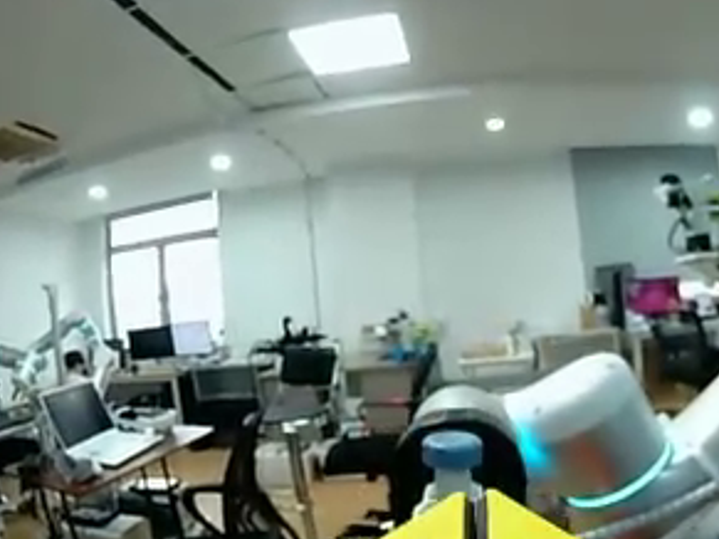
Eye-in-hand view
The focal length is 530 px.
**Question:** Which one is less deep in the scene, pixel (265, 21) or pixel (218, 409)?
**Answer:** Pixel (265, 21)

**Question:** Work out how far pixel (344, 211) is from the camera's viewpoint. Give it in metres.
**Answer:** Approx. 4.95 m

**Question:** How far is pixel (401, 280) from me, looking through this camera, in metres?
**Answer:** Approx. 4.81 m

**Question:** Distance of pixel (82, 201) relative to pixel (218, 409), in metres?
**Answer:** Approx. 2.52 m

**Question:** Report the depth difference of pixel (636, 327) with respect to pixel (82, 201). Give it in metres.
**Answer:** Approx. -0.67 m

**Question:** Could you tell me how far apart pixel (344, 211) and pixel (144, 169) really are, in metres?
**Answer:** Approx. 1.92 m

